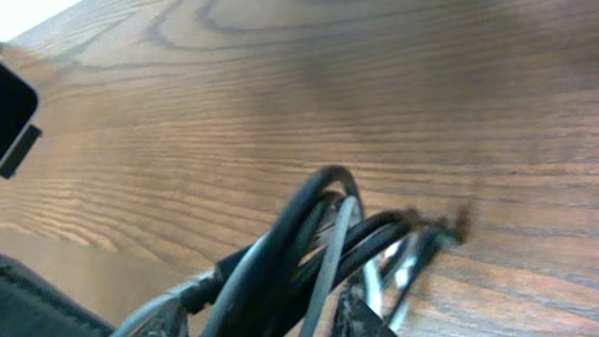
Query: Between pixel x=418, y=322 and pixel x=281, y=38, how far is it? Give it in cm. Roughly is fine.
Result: Approximately 24 cm.
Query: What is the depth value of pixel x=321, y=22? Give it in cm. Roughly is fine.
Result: 35 cm, roughly.
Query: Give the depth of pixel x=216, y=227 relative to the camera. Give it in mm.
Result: Pixel x=216, y=227 sits about 375 mm away.
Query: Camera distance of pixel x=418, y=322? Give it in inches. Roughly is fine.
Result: Roughly 11 in.
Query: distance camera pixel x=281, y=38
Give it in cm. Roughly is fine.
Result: 37 cm.
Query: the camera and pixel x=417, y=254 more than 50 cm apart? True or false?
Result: false
